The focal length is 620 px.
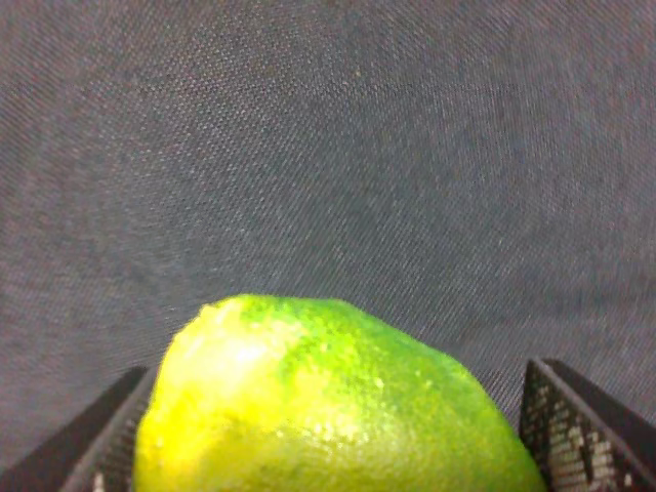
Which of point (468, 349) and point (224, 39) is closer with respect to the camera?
point (224, 39)

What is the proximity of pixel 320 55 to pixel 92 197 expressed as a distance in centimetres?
9.8

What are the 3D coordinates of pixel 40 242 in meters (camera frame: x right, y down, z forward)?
(-0.106, -0.001, 0.232)

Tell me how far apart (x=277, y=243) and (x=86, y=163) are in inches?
2.94

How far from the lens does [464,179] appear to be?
24.1cm

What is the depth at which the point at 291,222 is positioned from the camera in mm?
238

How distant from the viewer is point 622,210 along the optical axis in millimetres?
247

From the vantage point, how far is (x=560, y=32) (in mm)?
235

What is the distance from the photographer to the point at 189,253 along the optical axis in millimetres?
237

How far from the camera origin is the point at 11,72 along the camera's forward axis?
0.222m

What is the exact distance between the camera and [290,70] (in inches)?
9.04

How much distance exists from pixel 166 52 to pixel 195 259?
7.6 centimetres

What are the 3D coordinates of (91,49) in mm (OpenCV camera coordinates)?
(-84, -69, 222)

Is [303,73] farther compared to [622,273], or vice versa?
[622,273]

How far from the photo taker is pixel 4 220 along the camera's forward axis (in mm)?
229

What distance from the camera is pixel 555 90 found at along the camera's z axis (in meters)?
0.238

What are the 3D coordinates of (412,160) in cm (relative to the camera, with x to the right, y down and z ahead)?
(3.1, -3.3, 23.8)

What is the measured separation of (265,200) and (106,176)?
0.059m

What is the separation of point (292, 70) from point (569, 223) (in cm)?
12.2

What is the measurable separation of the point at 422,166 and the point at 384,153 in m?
0.016

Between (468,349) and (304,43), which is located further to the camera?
(468,349)
